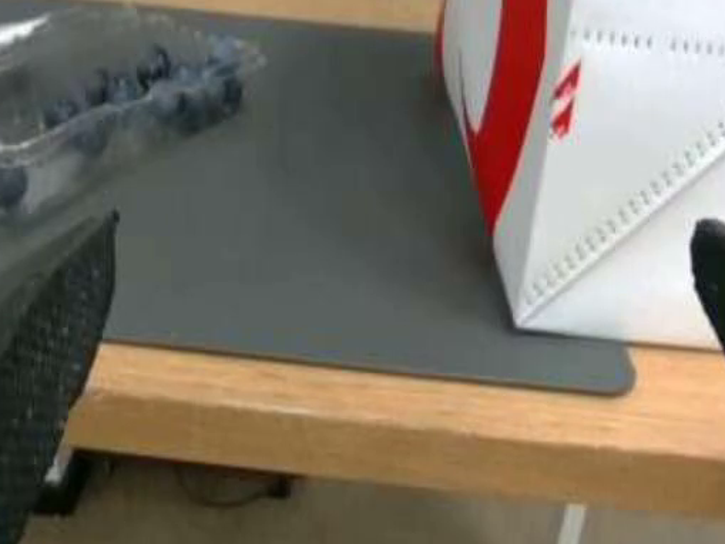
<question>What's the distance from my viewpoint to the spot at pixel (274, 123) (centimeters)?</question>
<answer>42.7 cm.</answer>
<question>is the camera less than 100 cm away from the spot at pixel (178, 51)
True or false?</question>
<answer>True.</answer>
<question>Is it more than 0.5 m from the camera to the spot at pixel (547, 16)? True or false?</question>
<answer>False.</answer>
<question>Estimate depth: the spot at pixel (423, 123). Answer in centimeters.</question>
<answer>44.7 cm.</answer>
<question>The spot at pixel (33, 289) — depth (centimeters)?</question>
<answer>9.3 cm.</answer>
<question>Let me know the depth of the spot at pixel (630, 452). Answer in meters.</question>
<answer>0.243 m.</answer>
